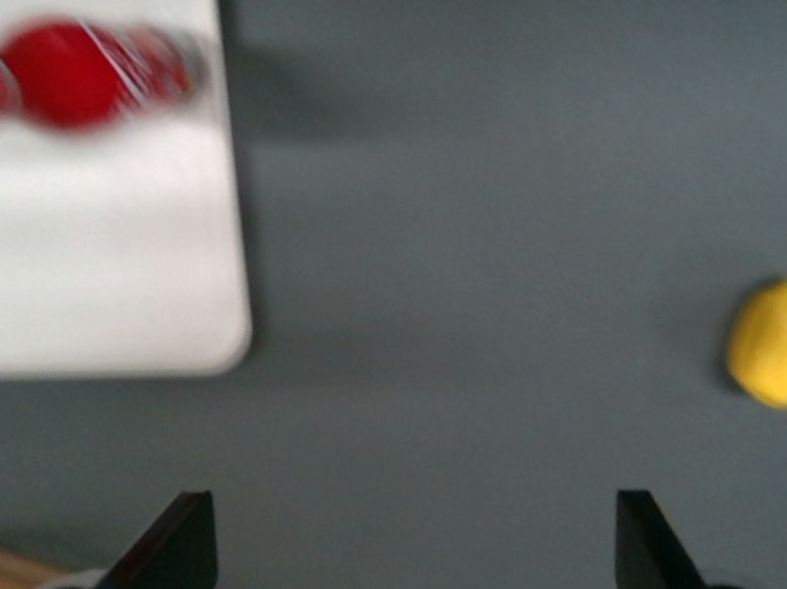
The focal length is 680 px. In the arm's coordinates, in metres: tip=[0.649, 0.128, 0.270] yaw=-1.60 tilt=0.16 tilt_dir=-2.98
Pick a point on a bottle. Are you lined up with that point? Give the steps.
Bottle: at (66, 73)
Spot straight below the gripper: (422, 231)
Gap right in the image: about -0.138 m
Gap up in the image: about 0.098 m
Image right, in the arm's axes = (cos(yaw), sin(yaw)) = (cos(-1.60), sin(-1.60)) = (-0.029, -1.000)
Image up, in the arm's axes = (-sin(yaw), cos(yaw)) = (1.000, -0.029)
Move = gap right * image right + gap up * image up = -0.138 * (-0.029, -1.000) + 0.098 * (1.000, -0.029) = (0.102, 0.135) m
Target = tip + move = (0.649, 0.128) + (0.102, 0.135) = (0.751, 0.263) m
Distance to move = sqrt(0.102^2 + 0.135^2) = 0.169 m
Lined up (within 0.02 m)? 0.169 >= 0.02, so no
